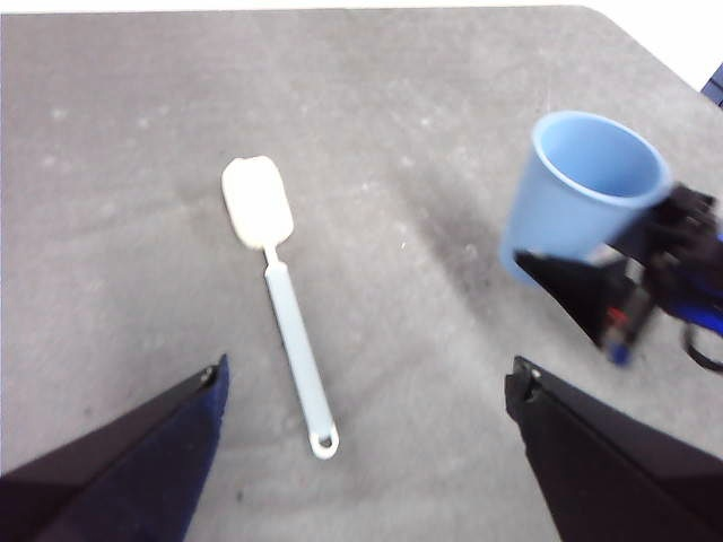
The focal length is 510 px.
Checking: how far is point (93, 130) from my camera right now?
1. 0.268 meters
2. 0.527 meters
2
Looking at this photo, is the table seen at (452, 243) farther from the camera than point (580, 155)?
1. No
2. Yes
2
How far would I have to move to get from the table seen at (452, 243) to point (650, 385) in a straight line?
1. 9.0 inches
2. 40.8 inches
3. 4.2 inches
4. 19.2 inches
1
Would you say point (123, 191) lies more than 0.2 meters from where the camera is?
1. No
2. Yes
2
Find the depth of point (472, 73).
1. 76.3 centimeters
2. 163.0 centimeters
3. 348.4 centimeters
1
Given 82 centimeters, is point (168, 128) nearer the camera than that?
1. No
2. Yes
2
